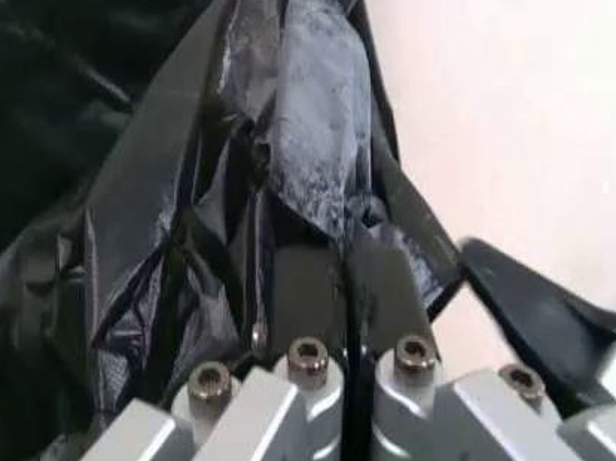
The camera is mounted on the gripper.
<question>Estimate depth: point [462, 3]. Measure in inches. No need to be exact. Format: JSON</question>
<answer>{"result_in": 15}</answer>
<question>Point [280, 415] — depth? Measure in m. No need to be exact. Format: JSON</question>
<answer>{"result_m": 0.08}</answer>
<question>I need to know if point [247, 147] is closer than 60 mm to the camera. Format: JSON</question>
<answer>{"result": false}</answer>
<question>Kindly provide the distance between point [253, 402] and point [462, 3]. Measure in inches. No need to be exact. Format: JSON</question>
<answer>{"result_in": 14}</answer>
